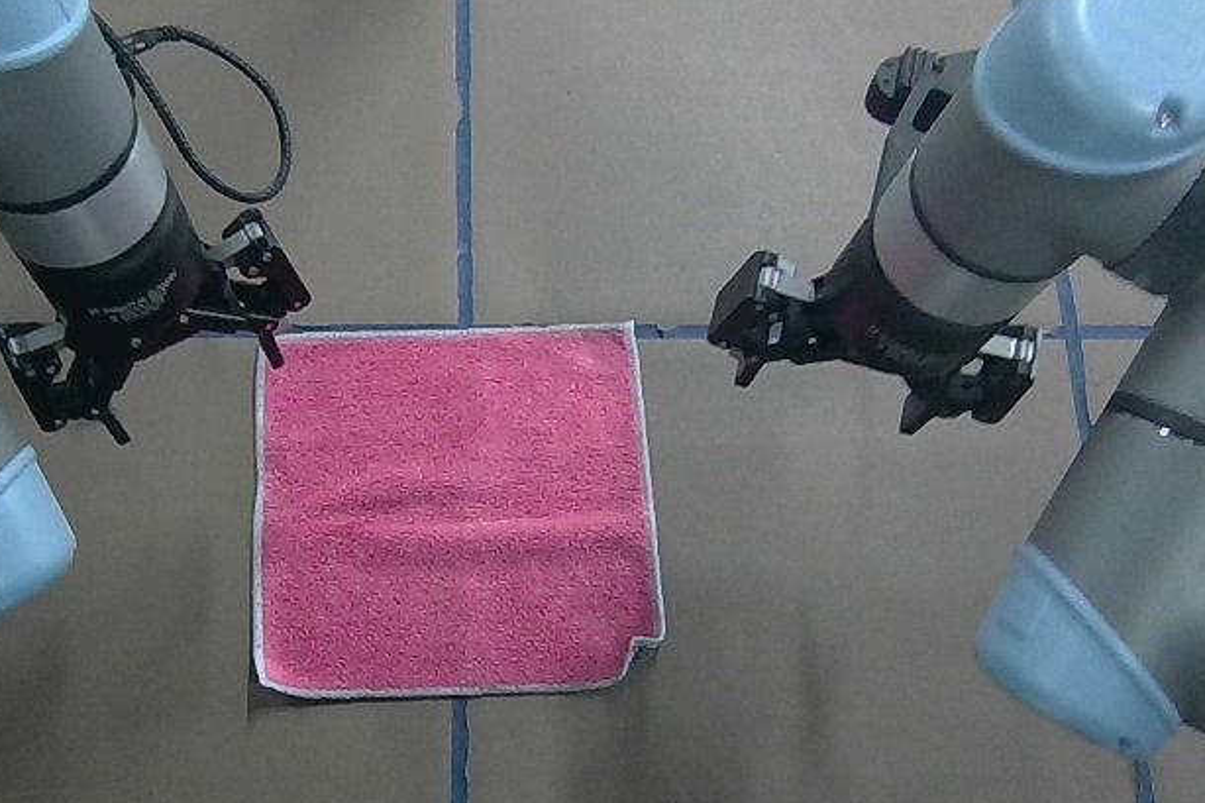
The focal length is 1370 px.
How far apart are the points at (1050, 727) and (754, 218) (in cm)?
37.8
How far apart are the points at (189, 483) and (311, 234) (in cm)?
19.4
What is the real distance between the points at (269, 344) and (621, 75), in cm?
38.7
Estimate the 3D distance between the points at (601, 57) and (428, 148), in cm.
14.5
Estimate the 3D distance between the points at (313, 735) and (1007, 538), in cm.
44.2
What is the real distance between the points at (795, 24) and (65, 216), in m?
0.627
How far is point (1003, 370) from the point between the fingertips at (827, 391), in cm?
11.2
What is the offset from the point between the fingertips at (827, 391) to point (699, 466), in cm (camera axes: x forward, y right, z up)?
12.4, -5.0, -3.8
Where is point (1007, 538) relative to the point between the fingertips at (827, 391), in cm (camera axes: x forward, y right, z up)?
11.1, 13.9, -8.3
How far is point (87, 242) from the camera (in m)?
0.569
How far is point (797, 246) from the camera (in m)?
0.925
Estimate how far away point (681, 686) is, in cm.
81.8
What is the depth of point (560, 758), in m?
0.801
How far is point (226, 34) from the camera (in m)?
0.983
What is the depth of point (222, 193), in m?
0.931
